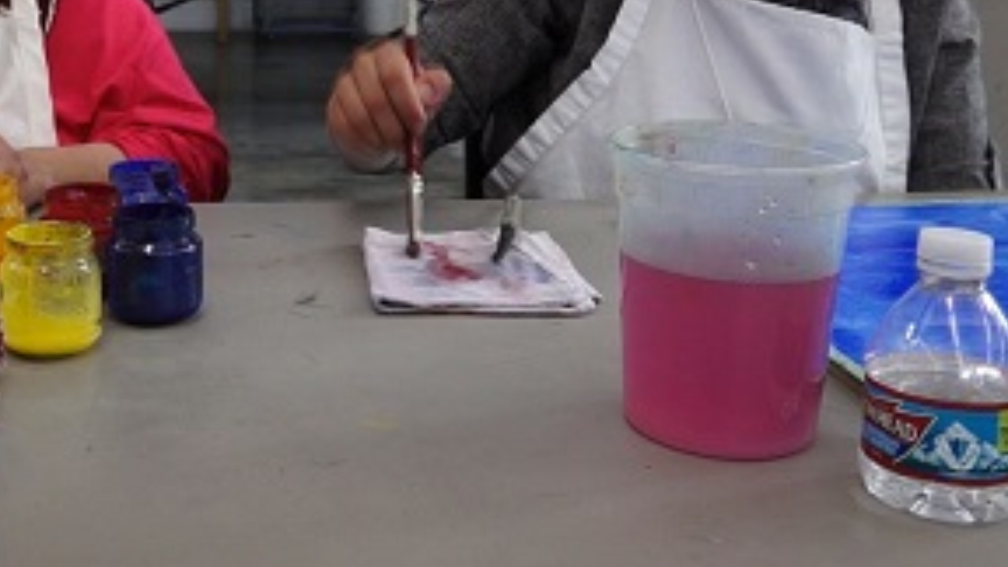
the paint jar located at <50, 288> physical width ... 5.4 cm.
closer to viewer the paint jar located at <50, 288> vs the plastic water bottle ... The plastic water bottle.
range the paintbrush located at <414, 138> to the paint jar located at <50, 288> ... 33.2 cm.
